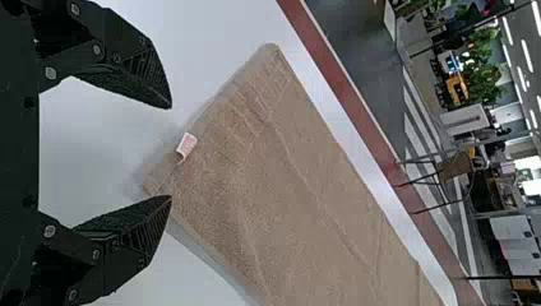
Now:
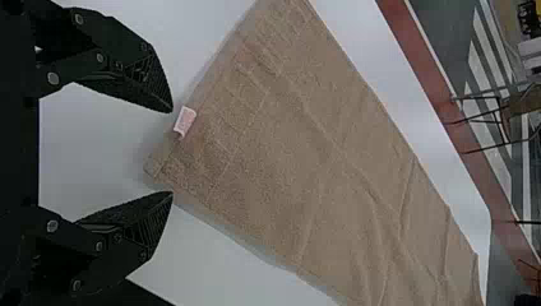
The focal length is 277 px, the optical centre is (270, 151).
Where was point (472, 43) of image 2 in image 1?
[406, 116]
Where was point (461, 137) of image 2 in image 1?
[408, 198]
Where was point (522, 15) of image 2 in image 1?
[439, 93]
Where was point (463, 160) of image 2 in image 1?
[414, 220]
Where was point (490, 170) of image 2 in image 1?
[437, 229]
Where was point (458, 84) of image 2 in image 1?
[400, 151]
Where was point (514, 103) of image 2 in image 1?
[448, 167]
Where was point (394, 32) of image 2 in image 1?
[343, 106]
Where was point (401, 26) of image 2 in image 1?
[347, 100]
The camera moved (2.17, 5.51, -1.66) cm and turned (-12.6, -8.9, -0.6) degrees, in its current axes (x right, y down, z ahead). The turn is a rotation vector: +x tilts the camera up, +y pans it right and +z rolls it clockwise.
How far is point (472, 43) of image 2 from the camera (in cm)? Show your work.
Same point in image 1: (406, 116)
Lens distortion: small
Corrected for the turn = (406, 116) rotated by (12.6, 8.9, 0.6) degrees = (475, 46)
Disparity in x = 475 − 472 = 3 px, too small to triangulate
Estimated depth ≈ 420.8 cm
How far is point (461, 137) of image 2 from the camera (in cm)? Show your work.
Same point in image 1: (408, 198)
Lens distortion: small
Corrected for the turn = (408, 198) rotated by (12.6, 8.9, 0.6) degrees = (464, 140)
Disparity in x = 464 − 461 = 3 px, too small to triangulate
Estimated depth ≈ 329.4 cm
